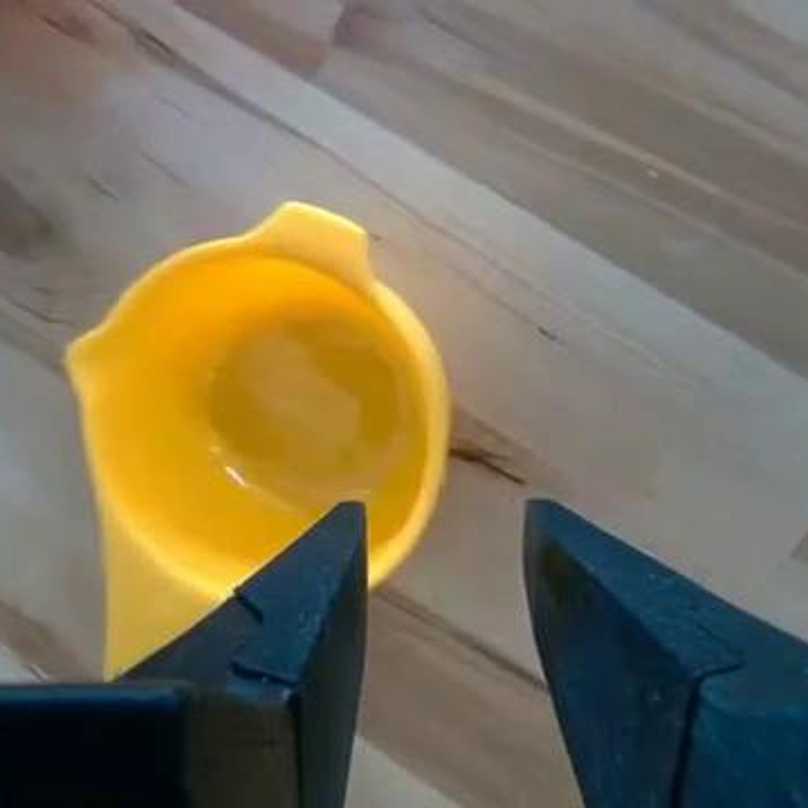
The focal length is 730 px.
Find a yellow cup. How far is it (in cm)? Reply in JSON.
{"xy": [259, 373], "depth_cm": 17.1}
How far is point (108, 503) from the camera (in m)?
0.146
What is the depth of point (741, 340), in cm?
15.2
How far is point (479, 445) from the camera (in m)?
0.169
